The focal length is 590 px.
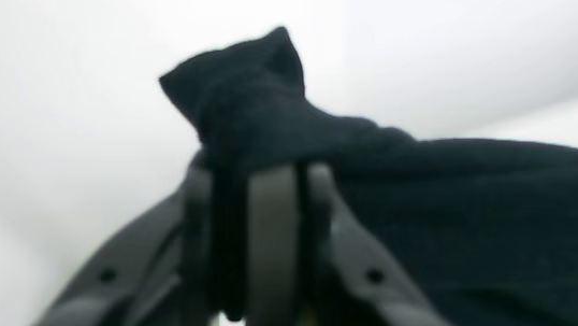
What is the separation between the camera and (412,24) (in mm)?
584

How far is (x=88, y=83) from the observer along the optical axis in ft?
1.94

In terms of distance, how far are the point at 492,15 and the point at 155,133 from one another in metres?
0.36

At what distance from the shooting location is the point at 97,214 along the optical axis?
0.72m

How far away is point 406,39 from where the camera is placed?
23.43 inches

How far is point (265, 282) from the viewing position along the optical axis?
0.311 feet

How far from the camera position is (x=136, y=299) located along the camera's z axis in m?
0.08

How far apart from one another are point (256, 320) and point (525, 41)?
1.913 feet

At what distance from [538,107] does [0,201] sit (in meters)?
0.63

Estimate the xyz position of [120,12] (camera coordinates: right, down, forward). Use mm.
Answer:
(-156, -138, 545)

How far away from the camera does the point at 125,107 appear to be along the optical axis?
2.022ft

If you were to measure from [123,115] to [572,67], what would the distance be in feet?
1.55

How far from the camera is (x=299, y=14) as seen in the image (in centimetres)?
56.5

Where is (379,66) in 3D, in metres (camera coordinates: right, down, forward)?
(0.090, -0.096, 0.614)

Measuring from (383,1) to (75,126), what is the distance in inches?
13.46

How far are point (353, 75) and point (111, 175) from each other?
0.993 ft

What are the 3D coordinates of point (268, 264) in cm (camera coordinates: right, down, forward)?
(-0.4, 1.7, 9.5)

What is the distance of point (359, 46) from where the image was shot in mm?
595
